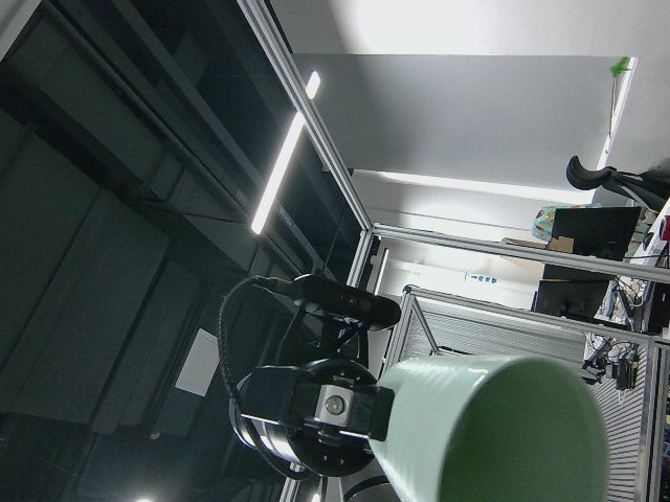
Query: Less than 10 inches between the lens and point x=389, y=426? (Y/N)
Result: Y
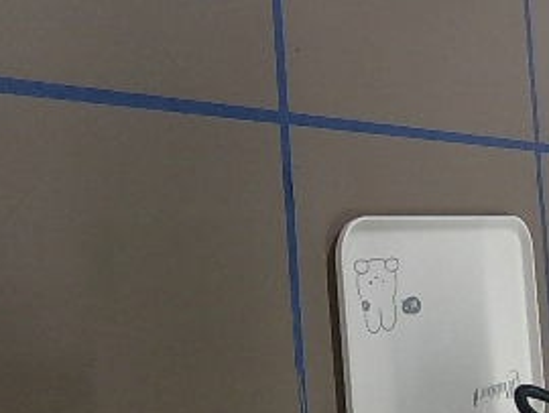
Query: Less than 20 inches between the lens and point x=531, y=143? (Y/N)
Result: N
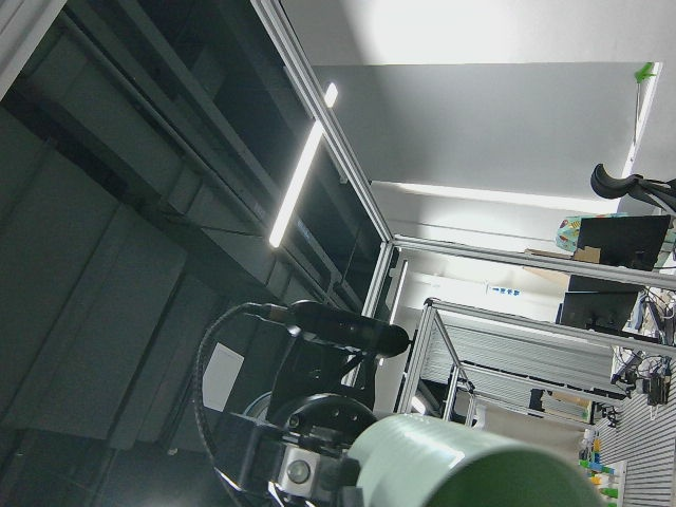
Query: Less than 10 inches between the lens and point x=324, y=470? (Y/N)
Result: Y
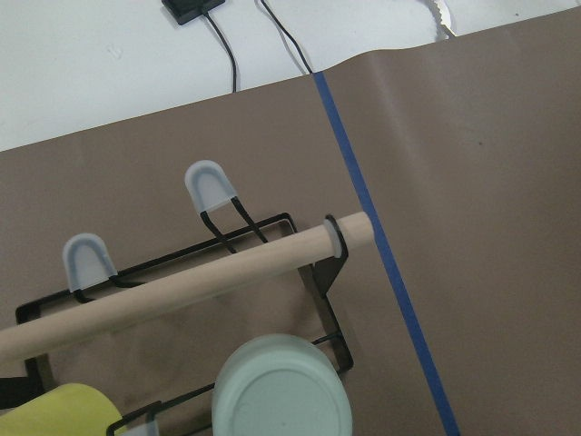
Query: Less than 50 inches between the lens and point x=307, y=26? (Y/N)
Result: Y
